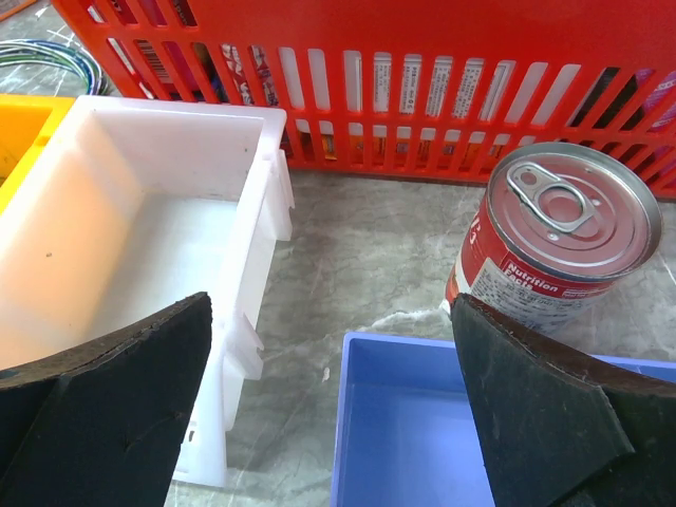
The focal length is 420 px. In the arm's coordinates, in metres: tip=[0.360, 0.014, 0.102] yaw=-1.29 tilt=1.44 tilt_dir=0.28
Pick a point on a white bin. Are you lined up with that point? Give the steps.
White bin: at (151, 203)
Where the gripper would land if it went straight down: (342, 376)
Gap right in the picture ≈ -0.133 m
Gap up in the picture ≈ 0.116 m
Picture right, in the arm's axes = (cos(yaw), sin(yaw)) = (cos(-1.29), sin(-1.29)) = (0.277, -0.961)
Picture up, in the arm's axes = (-sin(yaw), cos(yaw)) = (0.961, 0.277)
Move = gap right × picture right + gap up × picture up = -0.133 × (0.277, -0.961) + 0.116 × (0.961, 0.277) = (0.075, 0.160) m
New position = tip + move = (0.360, 0.014) + (0.075, 0.160) = (0.435, 0.174) m
Distance to move = √(0.075² + 0.160²) = 0.177 m
Lined up (within 0.02 m)? 0.177 ≥ 0.02, so no
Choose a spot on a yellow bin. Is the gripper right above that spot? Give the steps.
Yellow bin: at (29, 118)
Where the gripper would land if it went straight down: (342, 376)
Gap right in the picture ≈ -0.181 m
Gap up in the picture ≈ 0.128 m
Picture right, in the arm's axes = (cos(yaw), sin(yaw)) = (cos(-1.29), sin(-1.29)) = (0.277, -0.961)
Picture up, in the arm's axes = (-sin(yaw), cos(yaw)) = (0.961, 0.277)
Move = gap right × picture right + gap up × picture up = -0.181 × (0.277, -0.961) + 0.128 × (0.961, 0.277) = (0.073, 0.209) m
New position = tip + move = (0.360, 0.014) + (0.073, 0.209) = (0.433, 0.223) m
Distance to move = √(0.073² + 0.209²) = 0.221 m
Lined up (within 0.02 m)? 0.221 ≥ 0.02, so no
